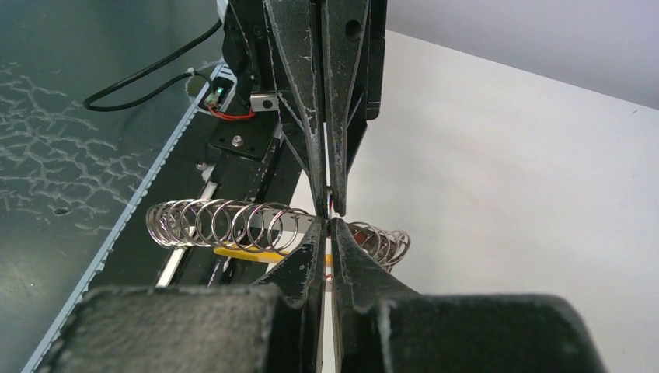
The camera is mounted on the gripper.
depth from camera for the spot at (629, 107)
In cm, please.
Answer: 58.9
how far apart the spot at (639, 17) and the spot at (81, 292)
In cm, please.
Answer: 86.6
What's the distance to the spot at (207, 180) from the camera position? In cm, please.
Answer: 39.5
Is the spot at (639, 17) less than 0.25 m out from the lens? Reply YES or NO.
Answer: NO
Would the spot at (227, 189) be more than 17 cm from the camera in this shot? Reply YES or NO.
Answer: YES
